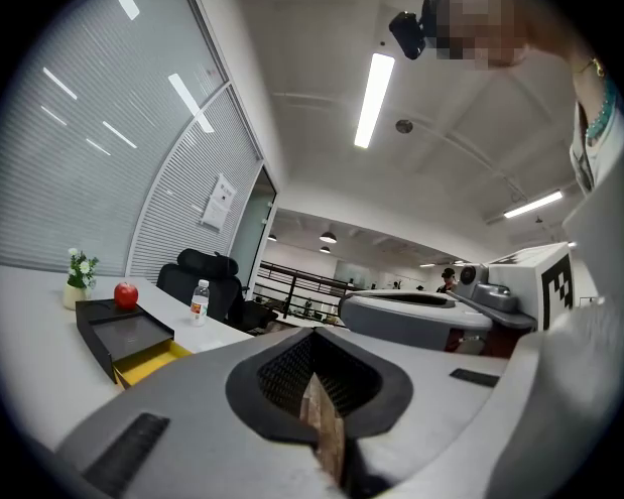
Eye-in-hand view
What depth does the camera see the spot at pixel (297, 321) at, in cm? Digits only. 287.4
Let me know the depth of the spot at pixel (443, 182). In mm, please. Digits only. 2649
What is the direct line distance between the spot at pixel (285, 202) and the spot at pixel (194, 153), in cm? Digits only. 203.2
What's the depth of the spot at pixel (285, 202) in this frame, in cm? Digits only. 286.3
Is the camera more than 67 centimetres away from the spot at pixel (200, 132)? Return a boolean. True
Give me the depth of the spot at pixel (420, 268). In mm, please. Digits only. 4451
